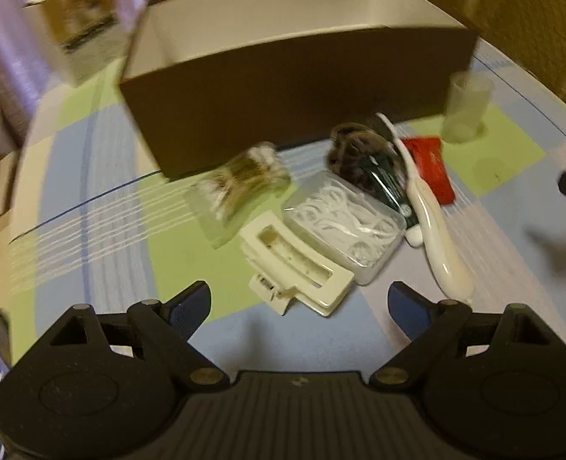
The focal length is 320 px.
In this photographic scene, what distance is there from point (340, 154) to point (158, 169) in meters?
0.19

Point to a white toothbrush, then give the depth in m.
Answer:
(429, 227), 0.224 m

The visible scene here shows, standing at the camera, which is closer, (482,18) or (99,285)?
(99,285)

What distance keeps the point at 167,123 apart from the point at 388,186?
0.19 metres

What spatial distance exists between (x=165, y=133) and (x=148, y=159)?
8.5 cm

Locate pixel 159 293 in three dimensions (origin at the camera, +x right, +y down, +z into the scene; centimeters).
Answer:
(-10.1, 5.3, 24.1)

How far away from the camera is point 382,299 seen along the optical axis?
0.727 ft

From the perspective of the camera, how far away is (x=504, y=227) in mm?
239

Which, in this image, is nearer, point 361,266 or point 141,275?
point 361,266

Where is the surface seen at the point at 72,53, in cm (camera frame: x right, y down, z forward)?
(-35.7, -28.2, 37.6)

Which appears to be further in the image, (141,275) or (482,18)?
(482,18)

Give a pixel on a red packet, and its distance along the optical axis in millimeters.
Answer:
(429,167), 247 millimeters

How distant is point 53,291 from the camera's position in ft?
0.81

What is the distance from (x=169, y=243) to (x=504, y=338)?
0.834 feet

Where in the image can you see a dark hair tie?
[353,149]

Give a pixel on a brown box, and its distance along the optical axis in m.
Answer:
[302, 107], 0.265 m

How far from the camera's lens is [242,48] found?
20.0cm

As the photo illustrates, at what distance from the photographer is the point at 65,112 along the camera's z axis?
0.39 m

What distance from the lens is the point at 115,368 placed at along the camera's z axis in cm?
5.9

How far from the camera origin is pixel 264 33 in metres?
0.41

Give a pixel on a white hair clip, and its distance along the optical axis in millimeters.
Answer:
[297,269], 217 millimeters

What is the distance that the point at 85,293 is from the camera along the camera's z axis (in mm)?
244

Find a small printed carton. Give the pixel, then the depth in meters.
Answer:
(73, 23), 0.340 meters
